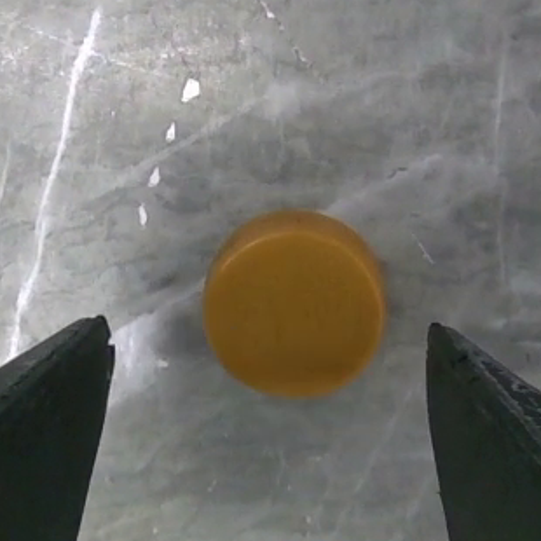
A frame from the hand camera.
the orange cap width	3.8 cm
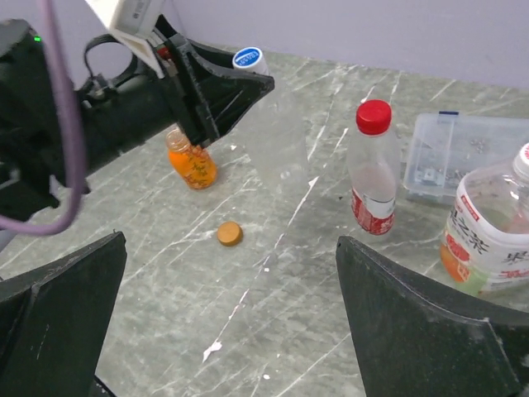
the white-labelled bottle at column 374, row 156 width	5.5 cm
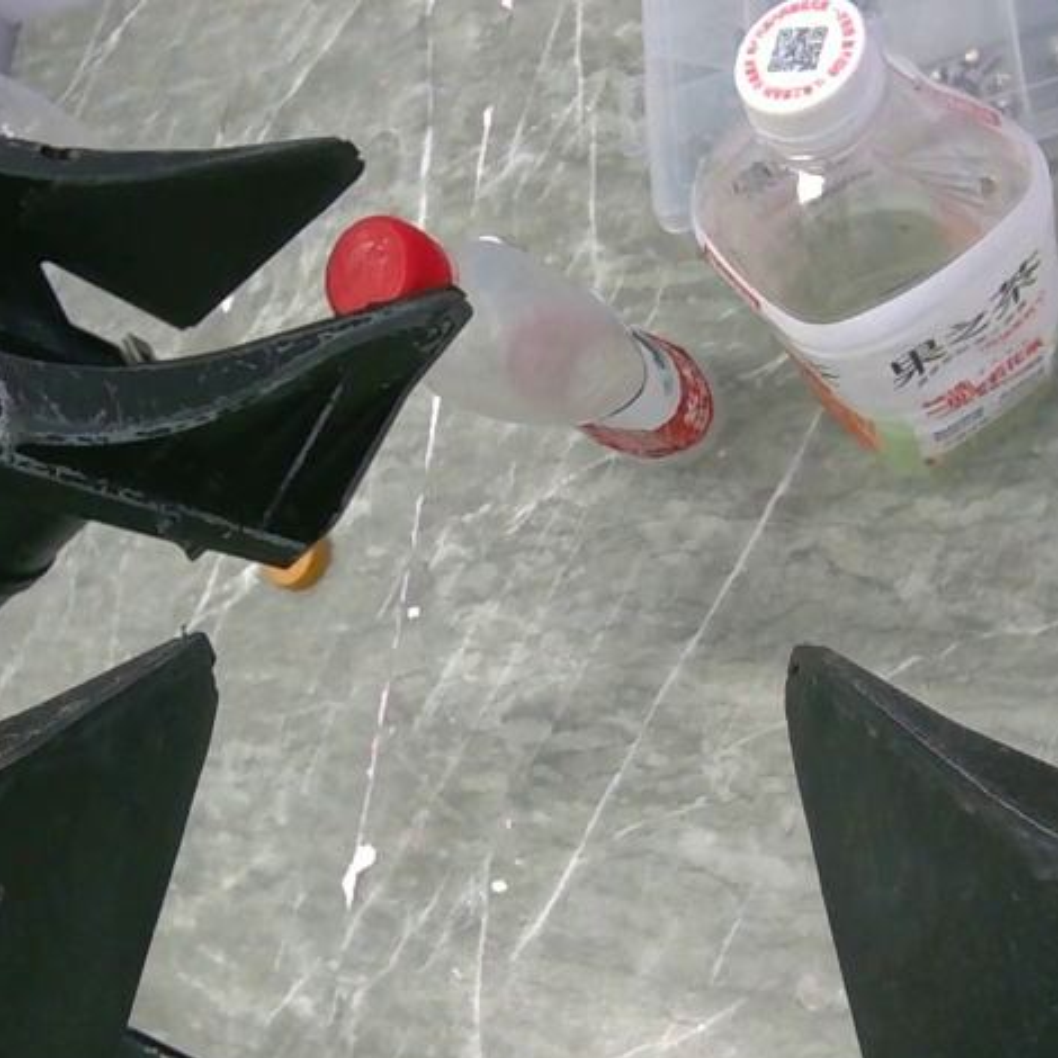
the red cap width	3.1 cm
